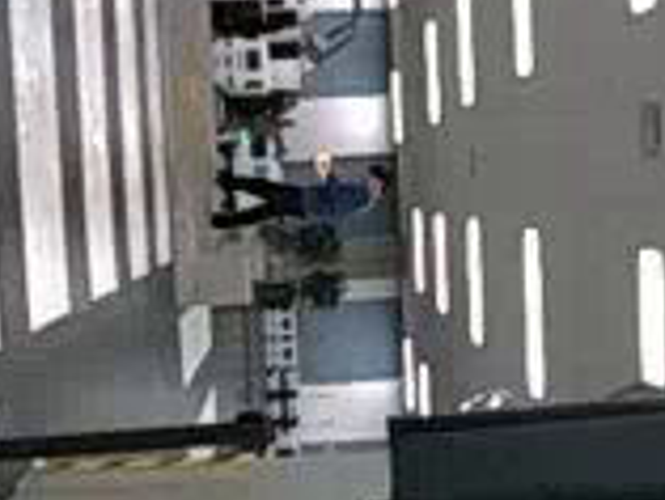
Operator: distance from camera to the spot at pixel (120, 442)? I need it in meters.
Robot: Maybe 2.535 m.
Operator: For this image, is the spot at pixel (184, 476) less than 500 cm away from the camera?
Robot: yes
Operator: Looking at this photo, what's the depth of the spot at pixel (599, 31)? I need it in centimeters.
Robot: 522.1 cm.
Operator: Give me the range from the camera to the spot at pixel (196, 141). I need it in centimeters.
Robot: Roughly 771.0 cm from the viewpoint.
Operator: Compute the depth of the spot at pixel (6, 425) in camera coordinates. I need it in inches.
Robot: 119.6 in.
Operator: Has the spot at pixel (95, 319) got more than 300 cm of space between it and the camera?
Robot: yes
